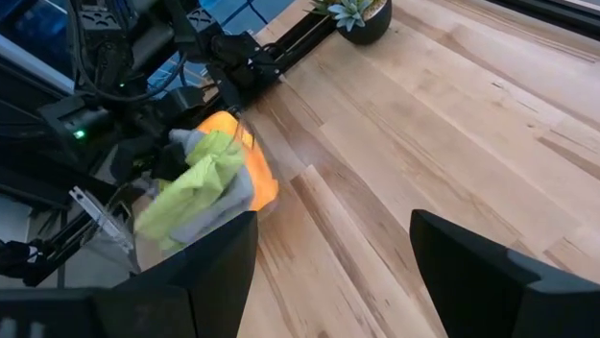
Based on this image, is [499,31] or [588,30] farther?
[499,31]

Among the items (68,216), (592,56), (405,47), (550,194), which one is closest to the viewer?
(550,194)

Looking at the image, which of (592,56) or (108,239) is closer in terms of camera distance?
(592,56)

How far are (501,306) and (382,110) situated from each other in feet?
1.388

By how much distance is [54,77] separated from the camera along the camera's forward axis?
9.106ft

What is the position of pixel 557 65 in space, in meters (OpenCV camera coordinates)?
(0.315, -0.126, 0.368)

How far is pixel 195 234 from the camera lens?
1.146ft

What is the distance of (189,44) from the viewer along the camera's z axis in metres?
0.507

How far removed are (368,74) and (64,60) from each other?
343.6 cm

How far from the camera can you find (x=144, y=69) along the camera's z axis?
2.750ft

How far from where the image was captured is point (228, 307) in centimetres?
7.8

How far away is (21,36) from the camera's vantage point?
267.6cm

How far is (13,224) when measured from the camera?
8.896 ft

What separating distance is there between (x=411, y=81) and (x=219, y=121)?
0.286 m

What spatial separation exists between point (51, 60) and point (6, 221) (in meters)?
1.449

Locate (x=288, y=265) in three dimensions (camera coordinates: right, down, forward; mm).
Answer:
(-15, 130, 418)

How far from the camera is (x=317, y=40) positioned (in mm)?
602

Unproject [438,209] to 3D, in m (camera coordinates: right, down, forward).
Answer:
(0.162, 0.048, 0.359)

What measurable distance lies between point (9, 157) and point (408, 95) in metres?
0.621

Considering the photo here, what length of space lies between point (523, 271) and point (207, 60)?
1.841 ft

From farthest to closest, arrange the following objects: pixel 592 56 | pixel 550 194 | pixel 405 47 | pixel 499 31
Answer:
pixel 405 47
pixel 499 31
pixel 592 56
pixel 550 194

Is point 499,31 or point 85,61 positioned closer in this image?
point 85,61

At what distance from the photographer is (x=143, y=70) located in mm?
838
